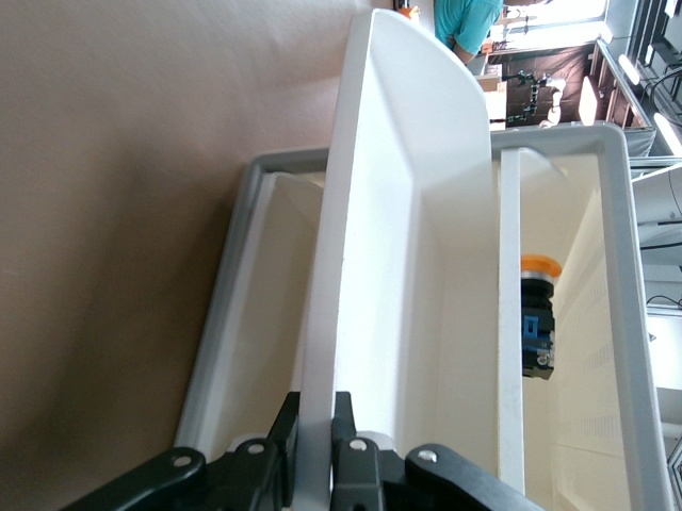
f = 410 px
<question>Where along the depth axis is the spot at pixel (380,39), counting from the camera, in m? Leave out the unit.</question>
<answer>0.221</answer>
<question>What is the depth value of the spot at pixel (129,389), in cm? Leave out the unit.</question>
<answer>25.6</answer>
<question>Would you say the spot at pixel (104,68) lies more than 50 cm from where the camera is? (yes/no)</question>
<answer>no</answer>
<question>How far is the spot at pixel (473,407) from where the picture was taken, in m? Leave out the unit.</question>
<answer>0.321</answer>
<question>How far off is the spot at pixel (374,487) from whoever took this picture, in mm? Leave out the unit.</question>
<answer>92</answer>
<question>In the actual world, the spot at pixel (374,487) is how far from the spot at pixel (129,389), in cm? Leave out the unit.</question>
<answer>21.8</answer>
